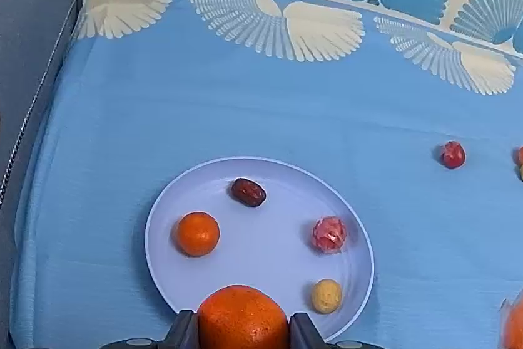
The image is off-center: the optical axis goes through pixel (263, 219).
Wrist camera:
Q: Express the location of the small tangerine relative to the camera as a 3D vector in centimetres, with the axes being x right, y down, z forward.
A: -4.1, 2.1, 37.9
Q: Where in 3D space is the dark red date, relative to the camera? Use the camera axes x right, y down, z forward and give the answer in centimetres.
A: 0.1, -1.5, 42.7
